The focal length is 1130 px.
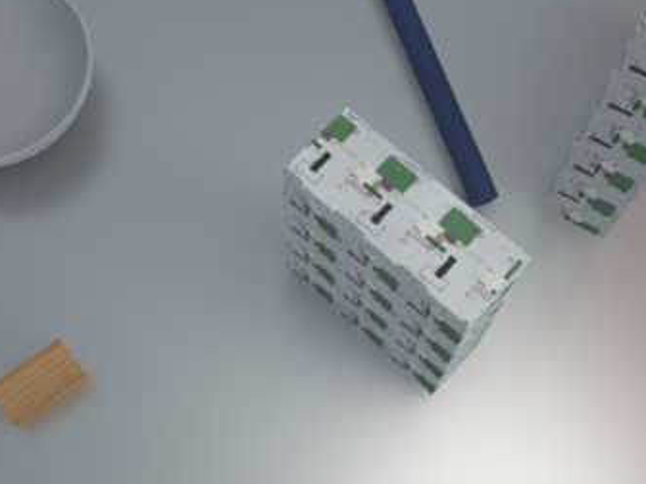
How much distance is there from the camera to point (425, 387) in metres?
0.902

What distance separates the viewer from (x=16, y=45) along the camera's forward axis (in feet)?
3.286

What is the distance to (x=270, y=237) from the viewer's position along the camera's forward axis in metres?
0.952

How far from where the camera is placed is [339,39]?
101.5cm

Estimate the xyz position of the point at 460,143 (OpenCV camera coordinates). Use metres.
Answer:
(0.116, -0.084, 0.955)

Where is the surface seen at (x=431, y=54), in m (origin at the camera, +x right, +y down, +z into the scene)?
(0.095, -0.164, 0.983)

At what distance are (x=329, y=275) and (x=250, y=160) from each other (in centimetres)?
16.6

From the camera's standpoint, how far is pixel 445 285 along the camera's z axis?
713mm

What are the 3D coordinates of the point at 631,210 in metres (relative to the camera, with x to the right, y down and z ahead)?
(0.260, -0.027, 0.965)

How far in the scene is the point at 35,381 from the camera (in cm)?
87.0

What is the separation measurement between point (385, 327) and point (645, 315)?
0.230m

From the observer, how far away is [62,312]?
0.929m

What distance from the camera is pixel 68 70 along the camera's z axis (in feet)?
3.226

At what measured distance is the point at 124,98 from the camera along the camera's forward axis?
0.993m
